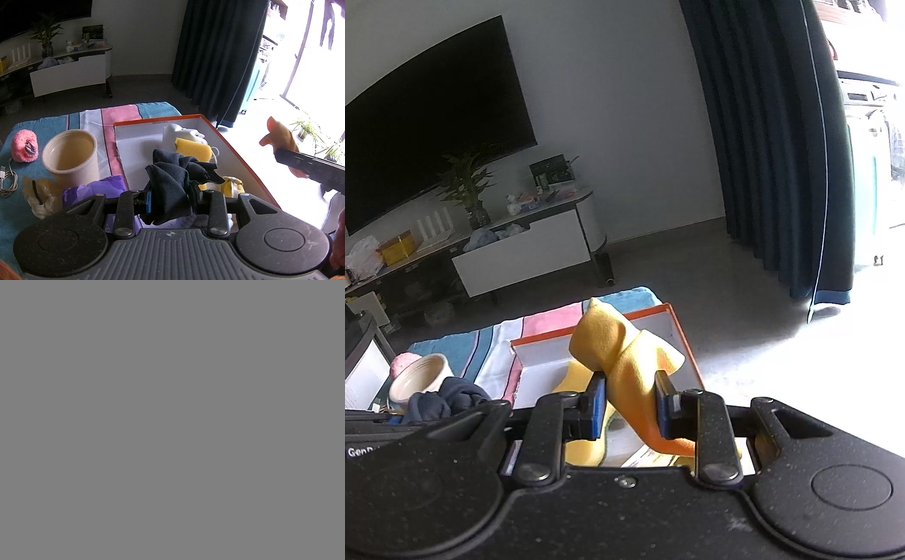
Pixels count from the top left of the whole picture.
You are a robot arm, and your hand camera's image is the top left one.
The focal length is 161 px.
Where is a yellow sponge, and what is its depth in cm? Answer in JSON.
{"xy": [194, 148], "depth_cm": 28.4}
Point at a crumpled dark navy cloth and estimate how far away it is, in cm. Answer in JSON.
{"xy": [176, 174], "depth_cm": 12.8}
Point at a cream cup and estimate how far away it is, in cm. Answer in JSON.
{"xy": [70, 155], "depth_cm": 22.0}
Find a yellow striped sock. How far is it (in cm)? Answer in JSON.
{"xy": [233, 184], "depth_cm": 25.9}
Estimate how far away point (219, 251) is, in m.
0.048
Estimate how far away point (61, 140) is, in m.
0.205
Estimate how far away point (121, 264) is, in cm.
4.2
